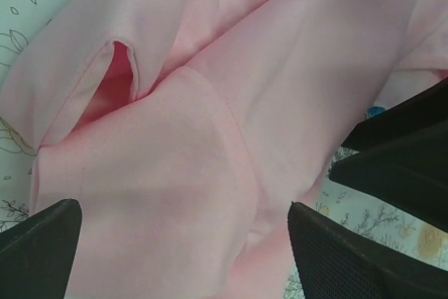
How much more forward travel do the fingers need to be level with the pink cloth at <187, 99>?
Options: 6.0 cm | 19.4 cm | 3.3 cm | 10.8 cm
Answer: 6.0 cm
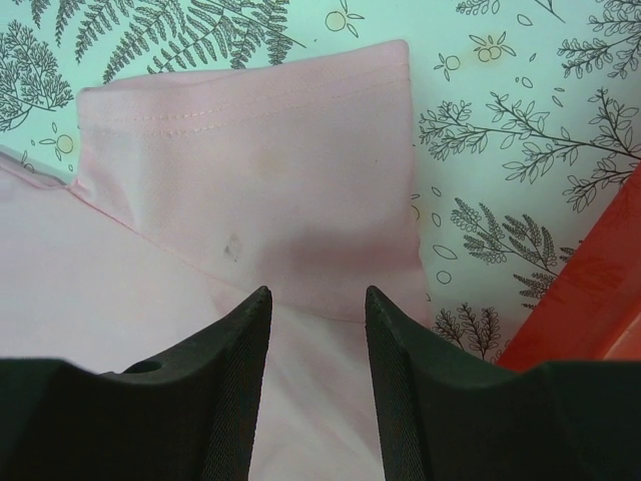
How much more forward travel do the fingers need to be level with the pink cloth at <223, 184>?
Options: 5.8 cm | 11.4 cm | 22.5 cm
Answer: 5.8 cm
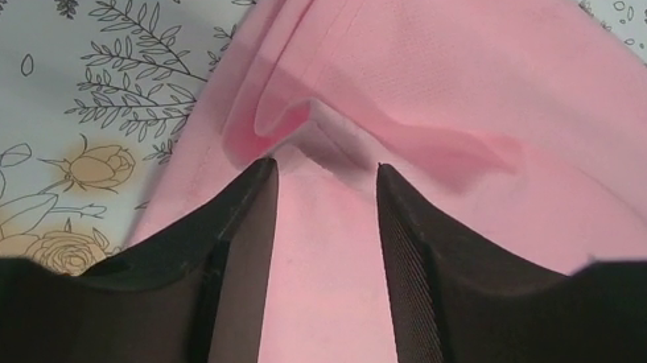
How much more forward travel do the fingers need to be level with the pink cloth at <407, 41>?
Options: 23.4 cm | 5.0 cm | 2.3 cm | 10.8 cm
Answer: 5.0 cm
